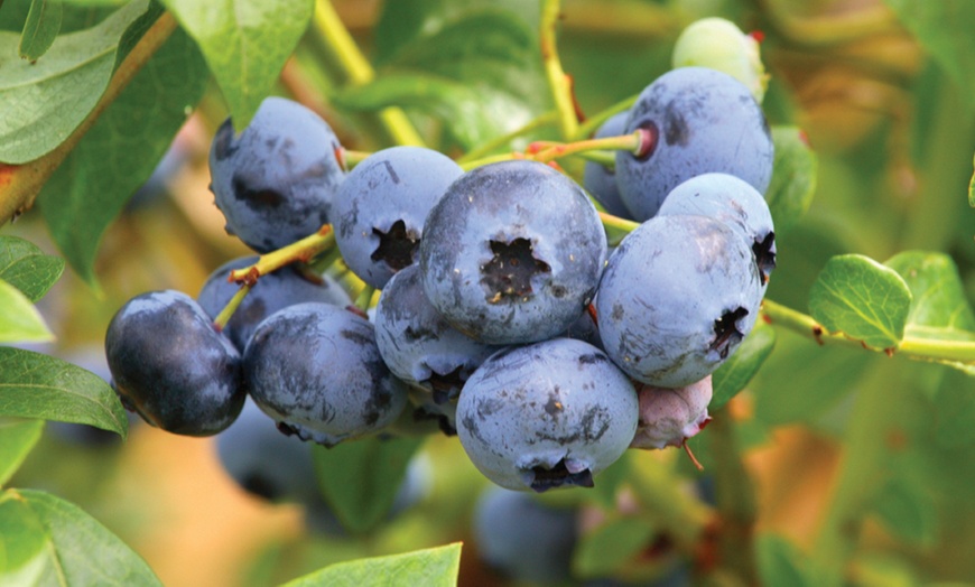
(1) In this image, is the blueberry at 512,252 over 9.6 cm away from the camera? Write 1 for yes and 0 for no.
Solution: 1
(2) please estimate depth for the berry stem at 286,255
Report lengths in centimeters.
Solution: 14.8
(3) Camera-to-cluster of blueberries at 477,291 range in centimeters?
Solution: 12.9
